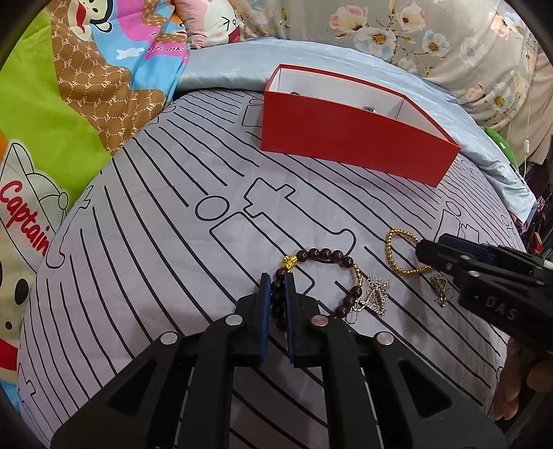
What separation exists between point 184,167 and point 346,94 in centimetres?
28.5

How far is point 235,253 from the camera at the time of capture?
0.444ft

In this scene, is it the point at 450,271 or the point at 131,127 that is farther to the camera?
the point at 131,127

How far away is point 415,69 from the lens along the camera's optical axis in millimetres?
719

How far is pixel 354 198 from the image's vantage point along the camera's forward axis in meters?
0.177

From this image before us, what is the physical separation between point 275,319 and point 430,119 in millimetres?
318

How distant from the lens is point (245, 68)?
31.3 cm

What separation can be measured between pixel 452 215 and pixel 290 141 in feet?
0.672

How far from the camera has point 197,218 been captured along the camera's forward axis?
14.8 centimetres

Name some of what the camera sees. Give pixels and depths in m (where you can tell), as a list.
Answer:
- dark bead bracelet [325,256]
- grey striped sheet [156,242]: 0.132 m
- cartoon blanket [52,121]

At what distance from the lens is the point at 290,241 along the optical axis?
14.5 centimetres

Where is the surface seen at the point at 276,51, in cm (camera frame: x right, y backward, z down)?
(0.0, -50.7, -54.4)

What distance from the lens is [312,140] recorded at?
0.193 m

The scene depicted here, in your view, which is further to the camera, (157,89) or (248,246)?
(157,89)

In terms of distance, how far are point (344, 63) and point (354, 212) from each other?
682 millimetres

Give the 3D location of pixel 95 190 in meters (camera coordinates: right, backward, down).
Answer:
(-0.182, -0.153, -0.034)

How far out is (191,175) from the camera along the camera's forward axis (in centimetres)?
17.5

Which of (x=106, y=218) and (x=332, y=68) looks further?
(x=332, y=68)
